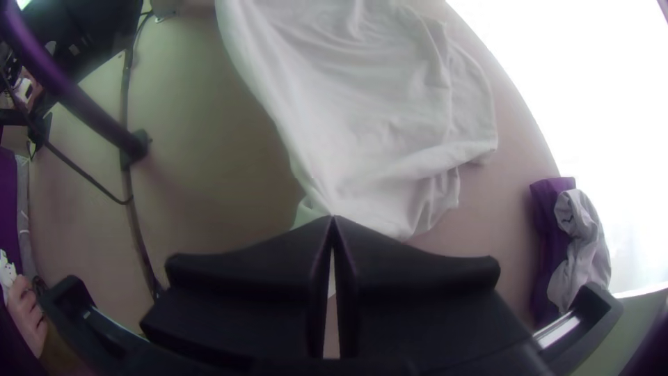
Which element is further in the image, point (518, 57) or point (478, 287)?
point (518, 57)

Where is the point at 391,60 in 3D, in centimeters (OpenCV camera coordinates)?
(9.4, -16.5, 36.8)

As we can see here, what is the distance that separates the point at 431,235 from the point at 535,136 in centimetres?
36.4

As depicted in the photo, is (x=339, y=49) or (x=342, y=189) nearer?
(x=342, y=189)

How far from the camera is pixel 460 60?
407 mm

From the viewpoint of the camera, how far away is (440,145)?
0.33m

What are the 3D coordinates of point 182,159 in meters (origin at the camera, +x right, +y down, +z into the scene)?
(-0.196, 0.000, 0.264)

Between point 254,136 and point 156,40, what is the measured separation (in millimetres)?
314

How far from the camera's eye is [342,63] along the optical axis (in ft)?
1.13

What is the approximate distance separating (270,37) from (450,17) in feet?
1.44

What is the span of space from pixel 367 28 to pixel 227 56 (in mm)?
252

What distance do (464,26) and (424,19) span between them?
0.14 metres

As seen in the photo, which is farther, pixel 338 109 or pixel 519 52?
pixel 519 52

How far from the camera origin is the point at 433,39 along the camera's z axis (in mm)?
396

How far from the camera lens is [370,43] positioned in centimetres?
37.6

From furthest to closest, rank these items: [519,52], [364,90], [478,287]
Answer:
[519,52]
[364,90]
[478,287]

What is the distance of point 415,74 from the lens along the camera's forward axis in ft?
1.20

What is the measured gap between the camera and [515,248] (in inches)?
11.44

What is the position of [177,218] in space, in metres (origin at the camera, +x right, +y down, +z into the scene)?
(-0.192, 0.071, 0.239)

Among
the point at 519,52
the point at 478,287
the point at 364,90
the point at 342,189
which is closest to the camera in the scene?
the point at 478,287

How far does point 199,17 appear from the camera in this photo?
0.35 m

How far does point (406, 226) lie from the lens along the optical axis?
26.6 centimetres

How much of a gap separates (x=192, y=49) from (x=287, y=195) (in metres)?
0.30
